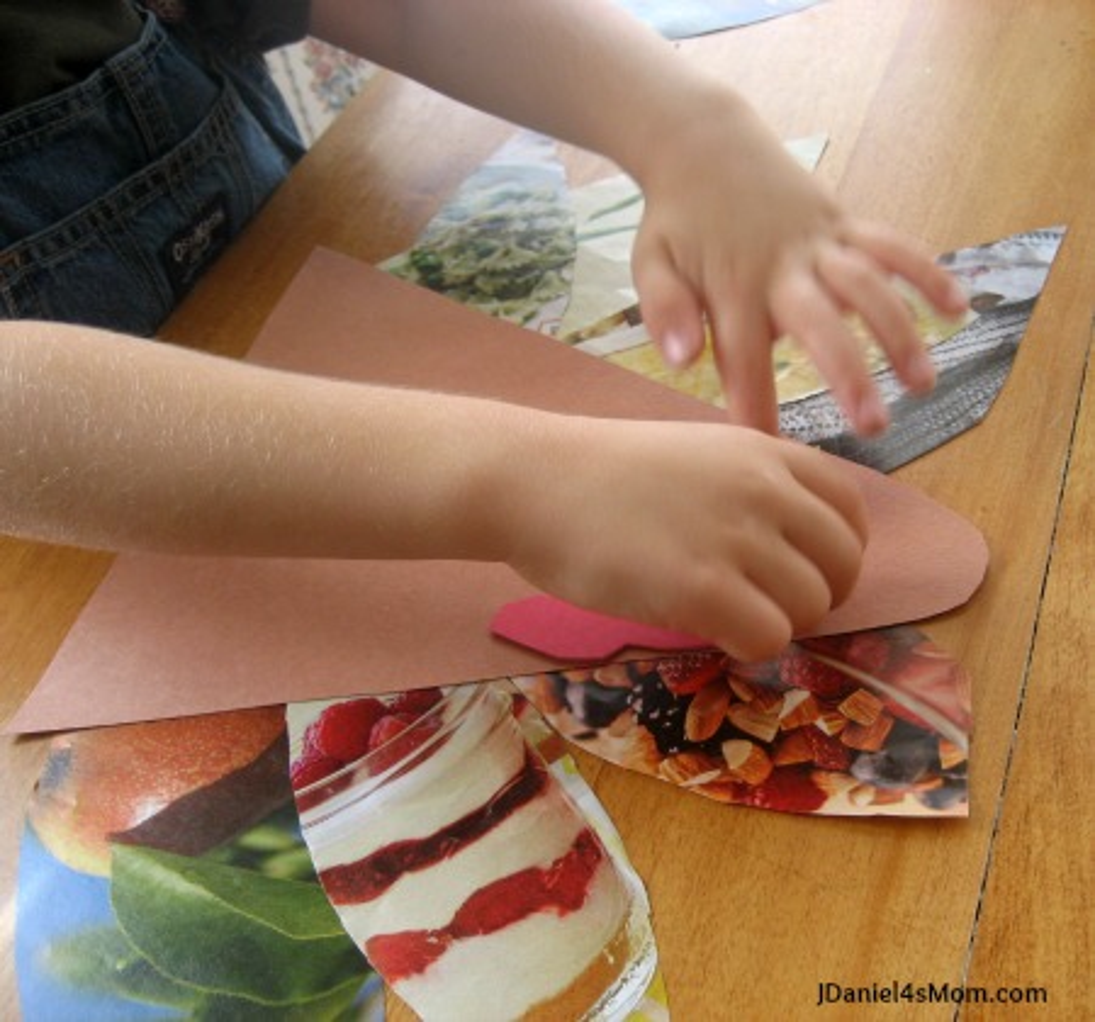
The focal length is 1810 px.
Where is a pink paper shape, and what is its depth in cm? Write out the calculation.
Position in the image: (580, 631)
Edge pixels: (492, 621), (709, 646)
Span in the image = sqrt((709 - 492)**2 + (646 - 621)**2) = 218 px
Real span ~ 5.7 cm
Distance = focal length * real span / span in the image = 1810 * 5.7 / 218 = 47.3 cm
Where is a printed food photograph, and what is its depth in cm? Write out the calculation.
Position in the image: (782, 723)
Edge pixels: (534, 704), (967, 733)
Span in the image = sqrt((967 - 534)**2 + (733 - 704)**2) = 434 px
Real span ~ 10.7 cm
Distance = focal length * real span / span in the image = 1810 * 10.7 / 434 = 44.6 cm
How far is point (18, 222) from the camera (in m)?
0.576
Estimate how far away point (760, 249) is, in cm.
50.3
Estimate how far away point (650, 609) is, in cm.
45.0
